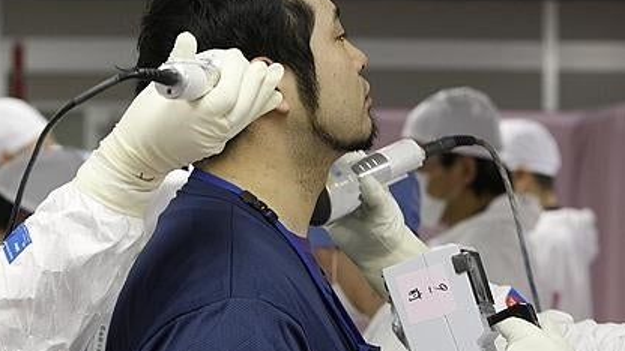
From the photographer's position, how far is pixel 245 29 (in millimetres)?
2842

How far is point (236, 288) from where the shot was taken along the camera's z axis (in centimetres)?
259

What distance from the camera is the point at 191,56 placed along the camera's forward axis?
97.4 inches

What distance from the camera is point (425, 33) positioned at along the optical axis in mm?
9554

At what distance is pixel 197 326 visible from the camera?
8.36ft

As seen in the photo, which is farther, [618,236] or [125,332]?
[618,236]

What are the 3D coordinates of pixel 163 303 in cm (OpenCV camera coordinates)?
(-15, 13, 266)

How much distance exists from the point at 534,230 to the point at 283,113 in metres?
4.83

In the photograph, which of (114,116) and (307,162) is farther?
(114,116)

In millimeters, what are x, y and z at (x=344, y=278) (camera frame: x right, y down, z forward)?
(63, 201, 5238)

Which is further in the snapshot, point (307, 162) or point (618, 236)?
point (618, 236)

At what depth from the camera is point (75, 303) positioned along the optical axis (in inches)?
105

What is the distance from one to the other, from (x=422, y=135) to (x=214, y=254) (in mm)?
3826

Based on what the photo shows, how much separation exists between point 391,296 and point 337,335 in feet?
0.72

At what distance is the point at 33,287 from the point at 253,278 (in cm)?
21

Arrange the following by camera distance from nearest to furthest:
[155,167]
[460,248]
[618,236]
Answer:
[155,167] < [460,248] < [618,236]

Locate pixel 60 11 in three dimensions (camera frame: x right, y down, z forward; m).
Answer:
(-0.89, -0.58, 9.44)

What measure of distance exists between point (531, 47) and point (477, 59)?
0.65 feet

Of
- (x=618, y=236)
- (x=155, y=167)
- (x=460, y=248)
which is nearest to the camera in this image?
(x=155, y=167)

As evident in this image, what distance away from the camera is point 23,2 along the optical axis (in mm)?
9422

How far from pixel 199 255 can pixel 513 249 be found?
10.2 feet

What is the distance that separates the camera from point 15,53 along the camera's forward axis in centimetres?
916

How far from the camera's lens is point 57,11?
9438 millimetres
